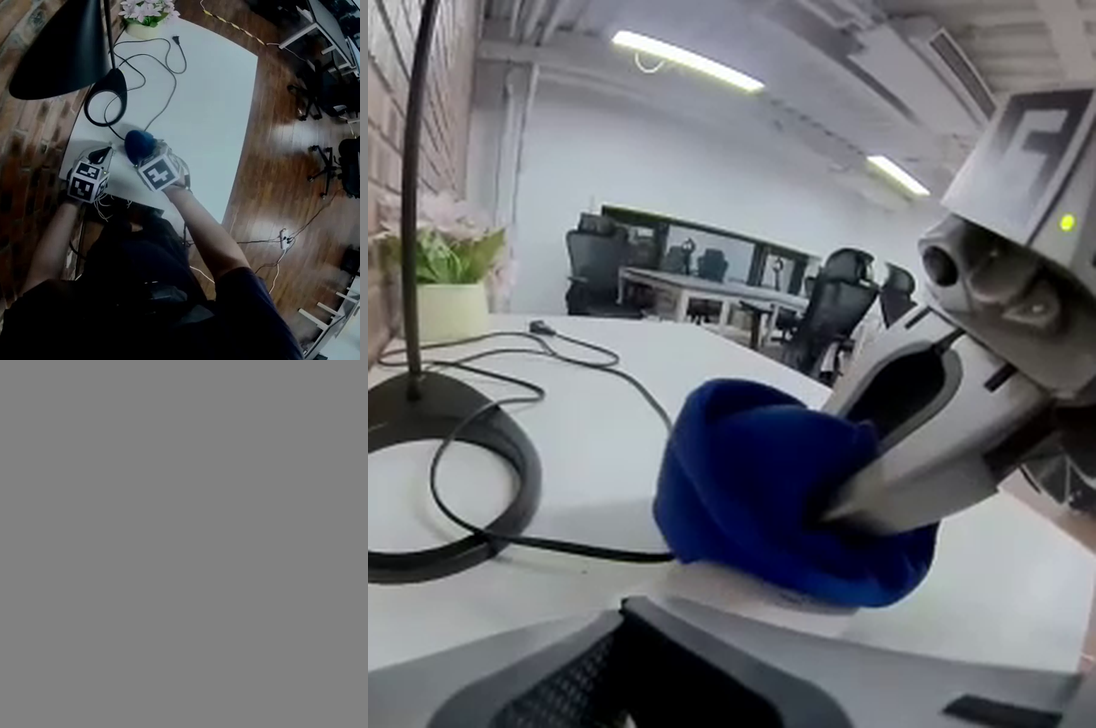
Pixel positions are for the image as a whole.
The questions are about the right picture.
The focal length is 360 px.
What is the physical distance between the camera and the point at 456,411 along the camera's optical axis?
0.20 m

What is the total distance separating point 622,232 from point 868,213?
4121 mm

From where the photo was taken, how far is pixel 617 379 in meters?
0.39

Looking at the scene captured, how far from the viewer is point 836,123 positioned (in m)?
3.89

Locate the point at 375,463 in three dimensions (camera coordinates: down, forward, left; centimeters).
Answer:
(5.4, 14.4, 20.9)

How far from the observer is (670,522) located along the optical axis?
5.09 inches

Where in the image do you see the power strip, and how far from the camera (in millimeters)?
(747, 589), 116 millimeters

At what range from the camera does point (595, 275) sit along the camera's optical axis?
2831 millimetres

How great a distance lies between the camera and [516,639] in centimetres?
6.3

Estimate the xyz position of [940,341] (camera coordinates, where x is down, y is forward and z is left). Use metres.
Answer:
(-0.011, 0.158, -0.090)

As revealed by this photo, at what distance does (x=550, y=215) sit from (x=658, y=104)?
1.60 m

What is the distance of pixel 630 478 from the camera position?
21.8 centimetres

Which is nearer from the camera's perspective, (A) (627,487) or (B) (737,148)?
(A) (627,487)

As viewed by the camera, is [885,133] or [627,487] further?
[885,133]

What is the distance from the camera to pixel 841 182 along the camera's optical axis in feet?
16.65

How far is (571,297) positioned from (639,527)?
2828mm

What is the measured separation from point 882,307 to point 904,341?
6.949 ft

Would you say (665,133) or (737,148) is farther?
(737,148)
